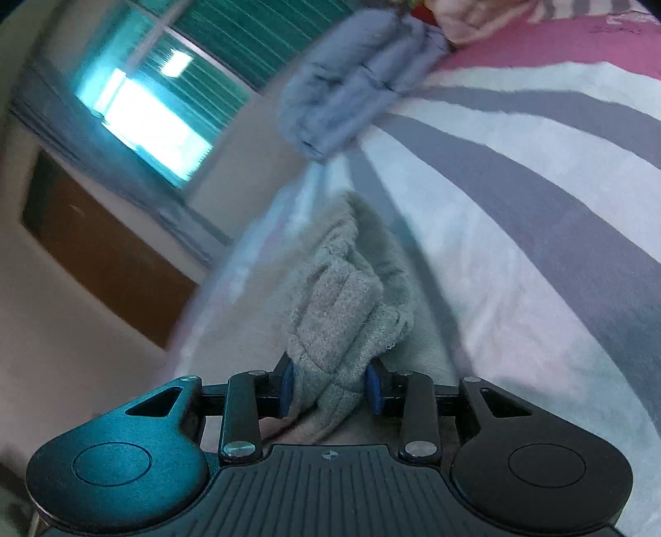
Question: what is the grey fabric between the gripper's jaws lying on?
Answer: it's lying on a bed with a striped sheet.

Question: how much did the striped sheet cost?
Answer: can't tell from the photo

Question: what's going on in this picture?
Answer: a black gripper is holding a piece of grey fabric on a bed with a striped sheet, with a folded bluish-grey cloth further back and a window and a brown door in the background.

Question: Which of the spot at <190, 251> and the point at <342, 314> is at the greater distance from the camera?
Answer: spot at <190, 251>

